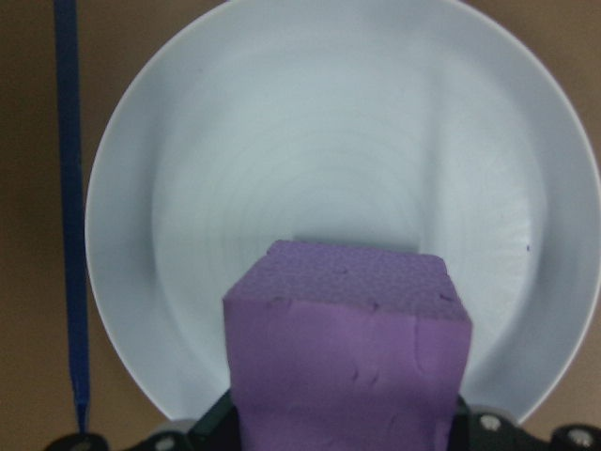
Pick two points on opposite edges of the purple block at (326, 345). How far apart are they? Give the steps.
Physical size: about 6.3 cm
Opposite edges: (226, 345), (470, 345)
Size in pixels = 470 - 226 = 244 px
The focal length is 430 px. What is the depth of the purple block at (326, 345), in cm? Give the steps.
Depth = focal length * physical size / size in pixels = 430 * 6.3 / 244 = 11.1 cm
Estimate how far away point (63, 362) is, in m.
0.198
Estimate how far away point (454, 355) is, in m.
0.110
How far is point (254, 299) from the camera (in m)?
0.114
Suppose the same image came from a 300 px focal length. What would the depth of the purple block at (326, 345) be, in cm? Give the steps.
Depth = focal length * physical size / size in pixels = 300 * 6.3 / 244 = 7.7 cm
